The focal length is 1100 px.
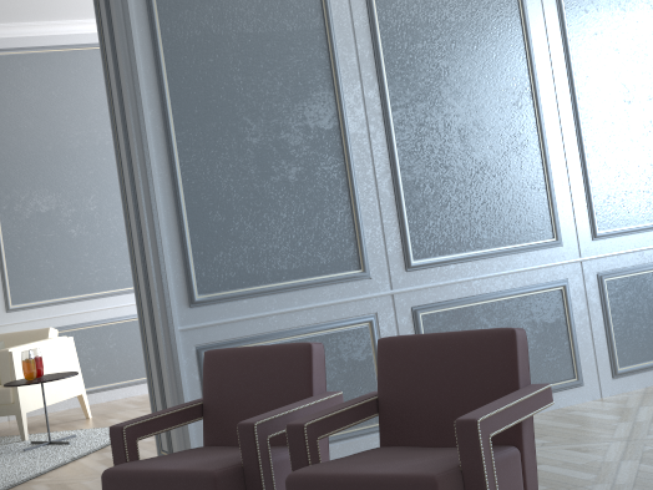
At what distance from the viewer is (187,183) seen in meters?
4.44

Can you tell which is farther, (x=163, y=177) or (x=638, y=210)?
(x=638, y=210)

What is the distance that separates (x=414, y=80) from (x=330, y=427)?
2.30 metres

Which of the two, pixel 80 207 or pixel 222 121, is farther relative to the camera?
pixel 80 207

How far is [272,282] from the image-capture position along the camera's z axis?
458cm

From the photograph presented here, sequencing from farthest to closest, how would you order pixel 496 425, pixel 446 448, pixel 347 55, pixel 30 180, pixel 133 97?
pixel 30 180 → pixel 347 55 → pixel 133 97 → pixel 446 448 → pixel 496 425

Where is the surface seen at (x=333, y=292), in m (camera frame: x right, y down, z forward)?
(0.03, 0.20, 4.69)

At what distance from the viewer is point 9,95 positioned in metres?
7.74

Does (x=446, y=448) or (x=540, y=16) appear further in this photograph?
(x=540, y=16)

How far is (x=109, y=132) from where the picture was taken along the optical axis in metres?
8.03

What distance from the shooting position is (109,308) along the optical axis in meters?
7.95

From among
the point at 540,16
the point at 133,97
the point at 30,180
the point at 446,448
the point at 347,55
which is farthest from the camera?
the point at 30,180

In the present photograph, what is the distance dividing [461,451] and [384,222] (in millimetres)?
2246

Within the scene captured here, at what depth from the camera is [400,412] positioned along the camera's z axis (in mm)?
3153

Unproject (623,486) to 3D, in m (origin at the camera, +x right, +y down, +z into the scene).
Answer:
(0.96, 0.78, 3.62)

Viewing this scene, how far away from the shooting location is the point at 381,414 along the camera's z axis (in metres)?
3.19

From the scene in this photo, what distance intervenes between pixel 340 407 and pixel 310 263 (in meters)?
1.61

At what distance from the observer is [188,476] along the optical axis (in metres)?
3.04

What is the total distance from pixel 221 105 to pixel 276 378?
148 cm

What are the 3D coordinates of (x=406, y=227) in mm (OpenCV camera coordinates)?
(352, -77, 4850)

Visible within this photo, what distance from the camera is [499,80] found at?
16.8 feet

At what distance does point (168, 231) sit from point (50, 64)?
3.93 metres

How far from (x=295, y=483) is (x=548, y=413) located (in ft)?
8.32
